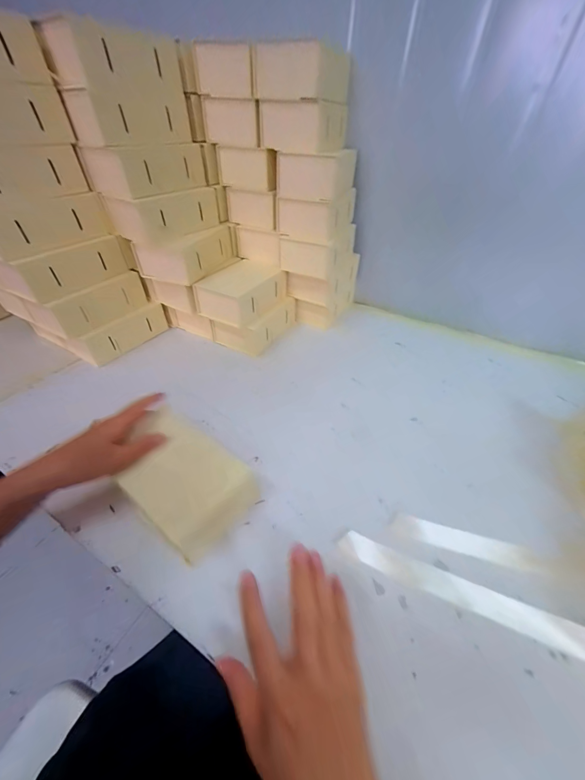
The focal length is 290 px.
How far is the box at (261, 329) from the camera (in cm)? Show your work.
Opposite edges: (213, 339), (296, 312)
Physical span ~ 17.8 cm
Span in the image = sqrt((296 - 213)**2 + (339 - 312)**2) = 87 px
Depth = focal length * physical span / span in the image = 290 * 17.8 / 87 = 59.3 cm
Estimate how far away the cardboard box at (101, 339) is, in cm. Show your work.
Opposite edges: (38, 334), (164, 311)
Physical span ~ 25.7 cm
Span in the image = sqrt((164 - 38)**2 + (334 - 311)**2) = 128 px
Depth = focal length * physical span / span in the image = 290 * 25.7 / 128 = 58.2 cm
